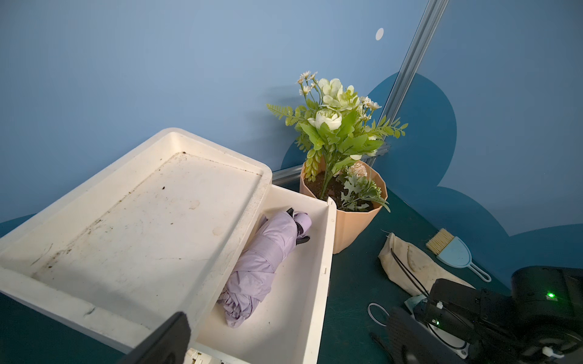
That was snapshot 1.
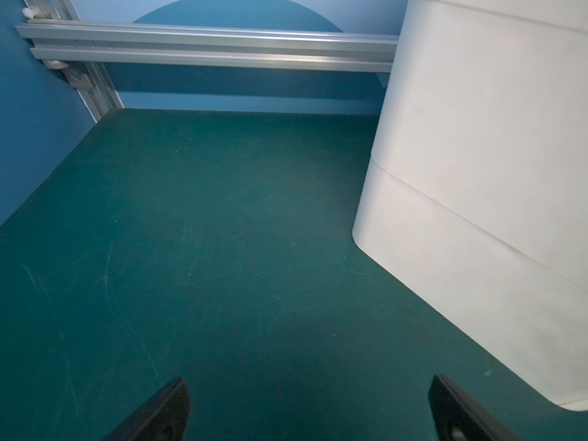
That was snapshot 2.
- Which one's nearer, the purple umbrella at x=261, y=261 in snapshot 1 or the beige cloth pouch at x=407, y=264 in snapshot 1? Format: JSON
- {"answer": "purple umbrella"}
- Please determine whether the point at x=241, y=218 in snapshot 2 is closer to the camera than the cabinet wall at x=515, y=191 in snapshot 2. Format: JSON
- {"answer": false}
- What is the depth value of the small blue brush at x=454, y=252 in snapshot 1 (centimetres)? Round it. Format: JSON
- {"answer_cm": 59}
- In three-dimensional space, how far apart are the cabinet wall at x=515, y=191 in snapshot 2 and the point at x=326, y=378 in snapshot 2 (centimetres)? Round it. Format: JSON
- {"answer_cm": 13}
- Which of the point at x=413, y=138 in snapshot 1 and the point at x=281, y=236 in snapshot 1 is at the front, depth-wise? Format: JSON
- {"answer": "point at x=281, y=236 in snapshot 1"}
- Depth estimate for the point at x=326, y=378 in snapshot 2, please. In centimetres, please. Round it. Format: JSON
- {"answer_cm": 14}
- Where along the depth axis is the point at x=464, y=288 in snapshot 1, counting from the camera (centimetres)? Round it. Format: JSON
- {"answer_cm": 27}
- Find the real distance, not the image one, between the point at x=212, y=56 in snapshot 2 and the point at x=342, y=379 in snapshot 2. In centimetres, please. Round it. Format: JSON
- {"answer_cm": 35}
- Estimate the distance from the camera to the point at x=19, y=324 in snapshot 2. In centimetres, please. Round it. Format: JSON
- {"answer_cm": 18}
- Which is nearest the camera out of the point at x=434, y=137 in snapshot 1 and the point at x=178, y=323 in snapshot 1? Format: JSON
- {"answer": "point at x=178, y=323 in snapshot 1"}
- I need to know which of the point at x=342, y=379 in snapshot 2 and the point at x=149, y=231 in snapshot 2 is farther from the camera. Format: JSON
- {"answer": "point at x=149, y=231 in snapshot 2"}
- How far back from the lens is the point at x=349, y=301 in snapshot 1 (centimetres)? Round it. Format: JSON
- {"answer_cm": 45}
